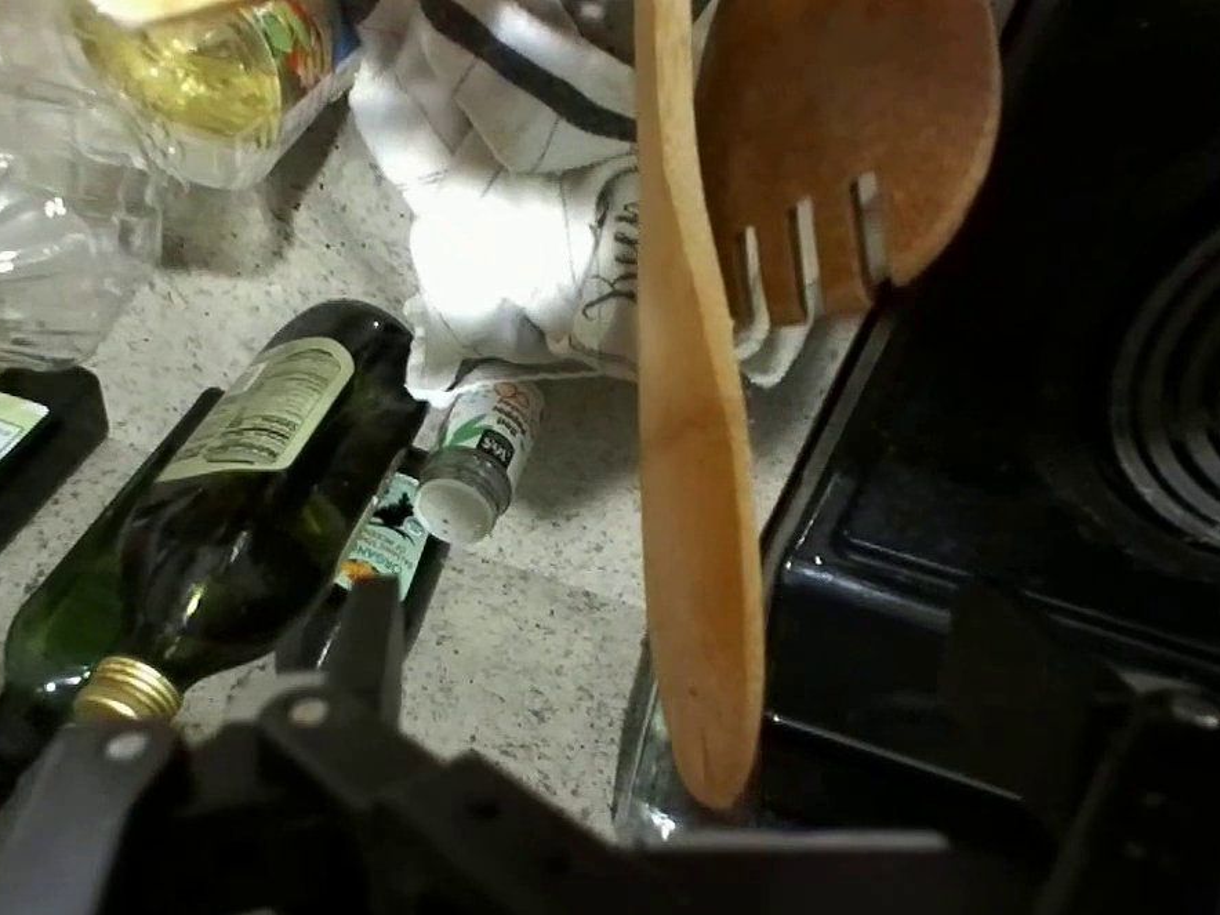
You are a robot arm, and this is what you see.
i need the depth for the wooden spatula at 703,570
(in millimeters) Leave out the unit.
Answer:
163
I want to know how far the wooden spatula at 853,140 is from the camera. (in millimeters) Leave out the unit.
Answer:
166
